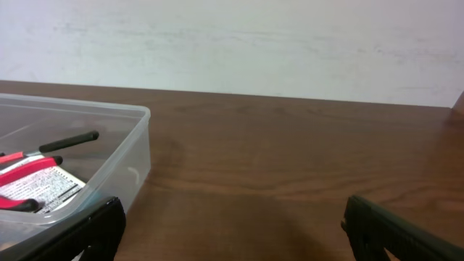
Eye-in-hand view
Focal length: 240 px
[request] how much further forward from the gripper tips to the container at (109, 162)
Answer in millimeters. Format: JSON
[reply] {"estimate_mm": 117}
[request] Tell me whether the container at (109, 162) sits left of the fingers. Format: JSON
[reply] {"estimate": true}
